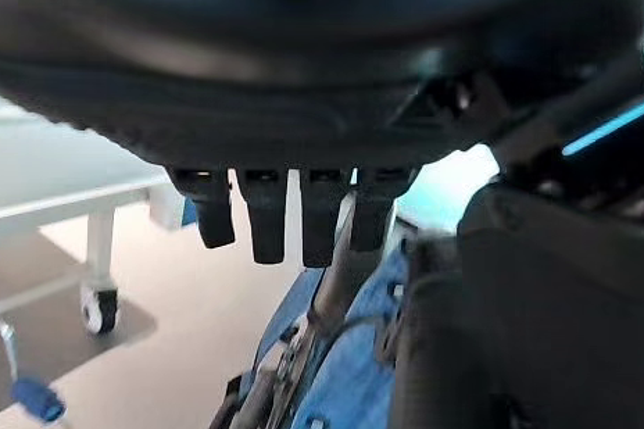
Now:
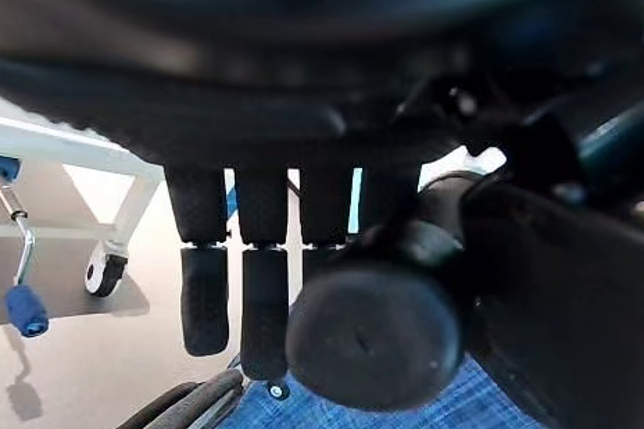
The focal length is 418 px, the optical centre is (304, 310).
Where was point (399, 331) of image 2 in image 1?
moved
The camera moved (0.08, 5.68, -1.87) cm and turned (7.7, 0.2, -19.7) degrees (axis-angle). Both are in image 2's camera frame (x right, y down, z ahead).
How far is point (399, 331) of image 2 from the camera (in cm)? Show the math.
In image 1: it moved, so can't triangulate
Estimated depth ≈ 6.1 cm
